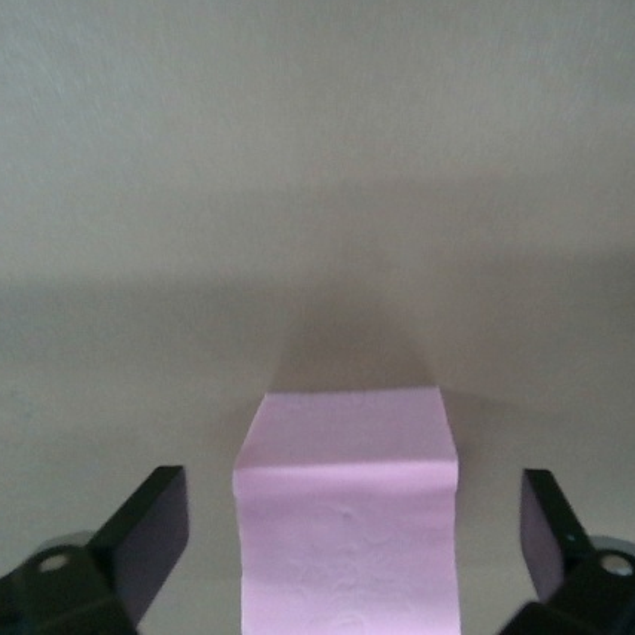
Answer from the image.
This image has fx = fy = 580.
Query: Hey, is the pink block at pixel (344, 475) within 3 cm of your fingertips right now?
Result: yes
